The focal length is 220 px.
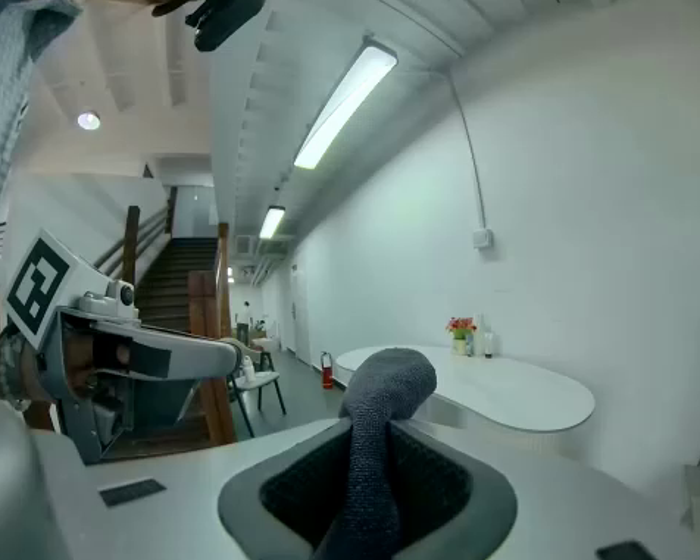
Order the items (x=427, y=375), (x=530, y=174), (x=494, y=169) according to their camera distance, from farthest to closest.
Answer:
(x=494, y=169) → (x=530, y=174) → (x=427, y=375)

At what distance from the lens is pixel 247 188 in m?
2.801

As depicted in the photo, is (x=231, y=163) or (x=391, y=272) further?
(x=231, y=163)

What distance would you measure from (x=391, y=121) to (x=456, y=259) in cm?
134.9

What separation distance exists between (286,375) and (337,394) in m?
1.235

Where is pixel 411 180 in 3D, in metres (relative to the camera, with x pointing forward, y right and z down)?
(1.499, 0.414, -0.715)

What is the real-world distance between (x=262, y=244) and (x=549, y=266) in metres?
4.694

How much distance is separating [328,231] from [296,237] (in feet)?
5.179

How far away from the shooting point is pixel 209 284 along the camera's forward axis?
1.230 m

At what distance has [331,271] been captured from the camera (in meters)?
2.726

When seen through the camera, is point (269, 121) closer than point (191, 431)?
No

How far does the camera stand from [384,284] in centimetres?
176.2

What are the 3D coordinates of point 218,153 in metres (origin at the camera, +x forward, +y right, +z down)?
(1.717, -1.133, -1.111)

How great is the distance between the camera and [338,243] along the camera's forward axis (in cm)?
253.2

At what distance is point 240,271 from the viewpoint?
4.773 metres

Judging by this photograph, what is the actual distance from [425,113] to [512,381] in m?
1.689

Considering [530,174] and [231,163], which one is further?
[231,163]

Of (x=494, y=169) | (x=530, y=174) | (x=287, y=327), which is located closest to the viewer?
(x=530, y=174)

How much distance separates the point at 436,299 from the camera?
128.1cm

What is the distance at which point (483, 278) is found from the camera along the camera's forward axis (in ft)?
3.298

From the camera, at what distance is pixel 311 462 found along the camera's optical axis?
0.223 feet

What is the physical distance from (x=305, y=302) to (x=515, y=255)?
10.820 ft

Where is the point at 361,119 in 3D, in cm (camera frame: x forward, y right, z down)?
(176.2, 6.8, -139.0)
